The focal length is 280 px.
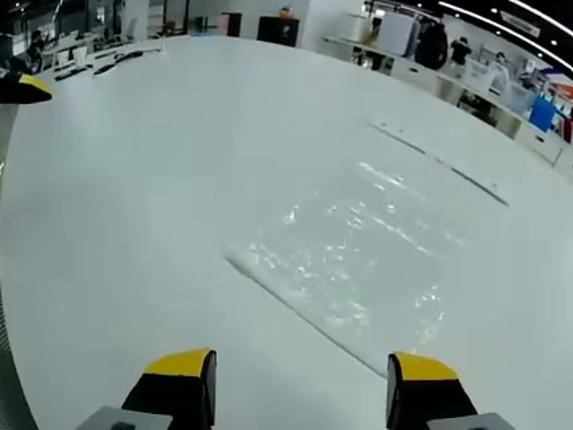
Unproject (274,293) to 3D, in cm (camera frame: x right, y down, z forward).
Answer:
(-0.9, 5.7, 19.6)

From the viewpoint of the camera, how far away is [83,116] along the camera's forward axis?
0.405 metres

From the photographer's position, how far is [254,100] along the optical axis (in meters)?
0.498

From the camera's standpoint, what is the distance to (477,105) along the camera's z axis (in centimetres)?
356.0

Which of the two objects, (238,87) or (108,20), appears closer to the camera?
(238,87)

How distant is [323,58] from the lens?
106.5 centimetres

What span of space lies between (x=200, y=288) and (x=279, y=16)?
113.53 inches

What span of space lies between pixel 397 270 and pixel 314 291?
0.264ft

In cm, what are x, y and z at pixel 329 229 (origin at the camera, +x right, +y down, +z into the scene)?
(4.0, 1.4, 25.5)

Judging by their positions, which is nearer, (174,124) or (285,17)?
(174,124)

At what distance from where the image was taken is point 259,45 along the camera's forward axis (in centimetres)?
117.4

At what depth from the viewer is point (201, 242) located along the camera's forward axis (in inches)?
8.82

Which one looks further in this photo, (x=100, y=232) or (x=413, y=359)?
(x=100, y=232)

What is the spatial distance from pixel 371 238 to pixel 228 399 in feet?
0.609

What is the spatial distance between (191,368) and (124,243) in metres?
0.167

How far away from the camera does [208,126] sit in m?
0.389

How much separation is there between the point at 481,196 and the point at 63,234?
0.540 meters

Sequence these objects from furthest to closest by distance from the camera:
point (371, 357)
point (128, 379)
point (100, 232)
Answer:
point (100, 232), point (371, 357), point (128, 379)

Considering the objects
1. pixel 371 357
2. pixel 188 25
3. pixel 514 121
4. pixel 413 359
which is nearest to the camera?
pixel 413 359

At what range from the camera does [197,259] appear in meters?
0.210

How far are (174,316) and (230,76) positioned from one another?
24.66 inches

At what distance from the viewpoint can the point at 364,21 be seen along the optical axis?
2.061m

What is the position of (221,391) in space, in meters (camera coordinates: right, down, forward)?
(-0.040, 0.104, 0.138)
